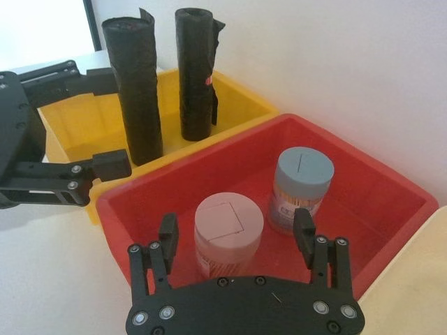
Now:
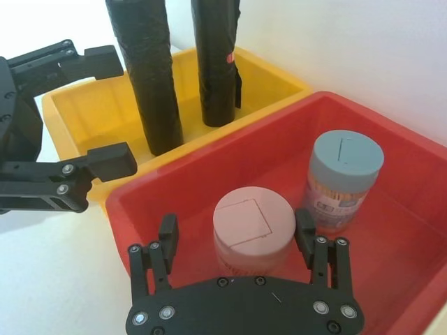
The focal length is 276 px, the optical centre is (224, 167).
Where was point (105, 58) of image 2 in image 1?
[105, 78]
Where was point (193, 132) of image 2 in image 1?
[172, 145]
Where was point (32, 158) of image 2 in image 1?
[38, 159]
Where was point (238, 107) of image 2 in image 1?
[214, 124]
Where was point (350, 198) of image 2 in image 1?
[307, 204]
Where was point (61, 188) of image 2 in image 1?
[72, 184]
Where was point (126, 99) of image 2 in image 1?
[110, 112]
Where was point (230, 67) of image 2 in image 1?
[208, 88]
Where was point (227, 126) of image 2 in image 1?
[204, 141]
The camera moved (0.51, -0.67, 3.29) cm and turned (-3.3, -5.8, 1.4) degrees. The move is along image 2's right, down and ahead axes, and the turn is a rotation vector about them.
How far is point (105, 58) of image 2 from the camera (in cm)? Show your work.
Same point in image 1: (105, 78)
Lens distortion: small
Without the rotation = (105, 78) rotated by (3.3, 5.8, -1.4) degrees = (133, 66)
Parallax in x = 133 - 105 = 28 px
Pixels from centre = 133 - 224 = -91 px
Depth = (focal length × move right - pixels from centre × move ahead) / parallax = (276 × 0.51 - (-91) × 3.29) / 28 = (140.76 - (-299.39)) / 28 = 440.15 / 28 = 15.7 cm
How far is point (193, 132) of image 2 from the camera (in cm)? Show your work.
Same point in image 1: (172, 145)
Lens distortion: small
Without the rotation = (172, 145) rotated by (3.3, 5.8, -1.4) degrees = (200, 130)
Parallax in x = 200 - 193 = 7 px, too small to triangulate
Estimated depth ≈ 35.2 cm
